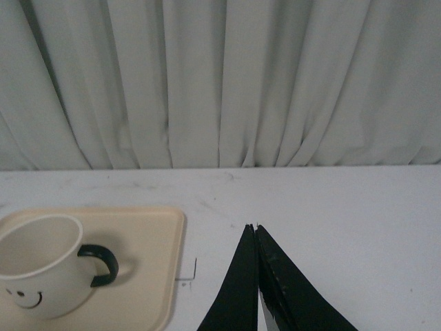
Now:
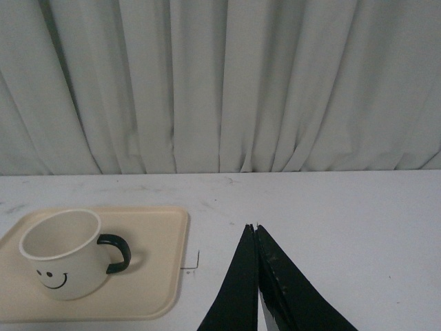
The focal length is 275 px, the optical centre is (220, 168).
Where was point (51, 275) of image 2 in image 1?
[23, 295]
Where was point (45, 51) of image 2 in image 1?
[18, 31]
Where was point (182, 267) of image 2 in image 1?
[177, 278]
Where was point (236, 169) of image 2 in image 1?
[237, 163]
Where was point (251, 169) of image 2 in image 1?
[253, 164]
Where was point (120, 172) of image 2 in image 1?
[112, 166]
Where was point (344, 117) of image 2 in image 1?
[357, 107]
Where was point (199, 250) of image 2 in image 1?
[196, 257]
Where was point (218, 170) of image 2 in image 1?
[218, 165]
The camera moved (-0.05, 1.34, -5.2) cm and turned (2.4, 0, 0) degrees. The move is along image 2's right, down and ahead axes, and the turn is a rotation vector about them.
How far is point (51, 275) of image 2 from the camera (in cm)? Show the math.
Same point in image 1: (23, 295)
Lens distortion: small
With the camera's turn undone = (23, 295) rotated by (-2.4, 0, 0) degrees = (19, 309)
Shift in y = 309 - 275 = 34 px
Pixels from centre = 309 - 168 = 141 px
Depth = (focal length * move down - pixels from centre * move ahead) / shift = (275 * 1.34 - 141 * (-5.2)) / 34 = (368.5 - (-733.2)) / 34 = 1101.7 / 34 = 32.4 cm
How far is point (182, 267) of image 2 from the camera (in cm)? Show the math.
Same point in image 1: (177, 278)
Lens distortion: small
With the camera's turn undone = (177, 278) rotated by (-2.4, 0, 0) degrees = (176, 292)
Shift in y = 292 - 267 = 25 px
Pixels from centre = 292 - 168 = 124 px
Depth = (focal length * move down - pixels from centre * move ahead) / shift = (275 * 1.34 - 124 * (-5.2)) / 25 = (368.5 - (-644.8)) / 25 = 1013.3 / 25 = 40.5 cm
